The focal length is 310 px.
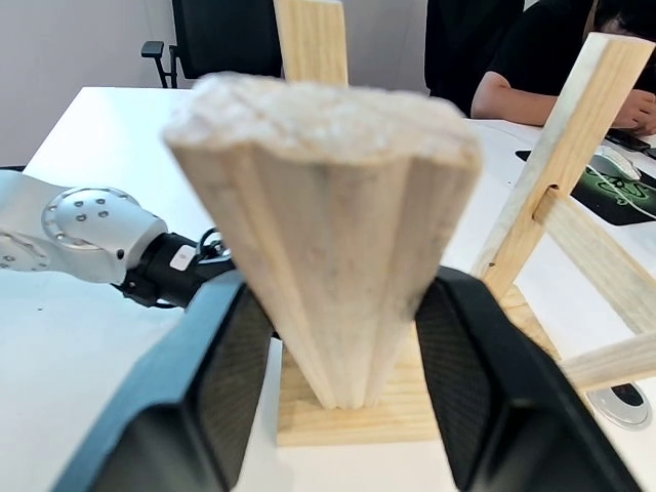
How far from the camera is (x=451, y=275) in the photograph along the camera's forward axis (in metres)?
0.076

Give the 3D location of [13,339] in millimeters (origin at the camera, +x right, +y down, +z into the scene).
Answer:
(-254, 63, 244)

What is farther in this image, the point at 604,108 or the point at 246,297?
the point at 604,108

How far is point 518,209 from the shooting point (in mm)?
208

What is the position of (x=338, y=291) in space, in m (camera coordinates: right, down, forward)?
(0.002, 0.007, 0.074)

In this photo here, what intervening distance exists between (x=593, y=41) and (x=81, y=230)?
1.011 feet

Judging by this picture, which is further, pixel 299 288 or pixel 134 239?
pixel 134 239

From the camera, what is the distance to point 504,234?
21.9cm

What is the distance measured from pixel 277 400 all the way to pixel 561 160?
0.239 meters

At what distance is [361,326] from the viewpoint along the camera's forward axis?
8.8cm

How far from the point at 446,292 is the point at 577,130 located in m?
0.169

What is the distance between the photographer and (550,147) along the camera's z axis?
18.2 centimetres

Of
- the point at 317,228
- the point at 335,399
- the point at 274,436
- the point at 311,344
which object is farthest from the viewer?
the point at 274,436

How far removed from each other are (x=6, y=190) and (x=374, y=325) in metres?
0.261

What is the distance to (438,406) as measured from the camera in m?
0.075

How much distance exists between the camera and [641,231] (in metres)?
0.419

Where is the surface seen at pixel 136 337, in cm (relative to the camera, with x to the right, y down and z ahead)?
(-15.8, 6.2, 25.2)

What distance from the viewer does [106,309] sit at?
10.46 inches

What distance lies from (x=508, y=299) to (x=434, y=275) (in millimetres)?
264

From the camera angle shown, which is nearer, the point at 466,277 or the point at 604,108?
the point at 466,277

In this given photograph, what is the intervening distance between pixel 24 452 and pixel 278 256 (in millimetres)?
255

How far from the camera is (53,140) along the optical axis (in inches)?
17.98

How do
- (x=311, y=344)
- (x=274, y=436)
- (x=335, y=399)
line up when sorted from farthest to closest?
(x=274, y=436), (x=335, y=399), (x=311, y=344)
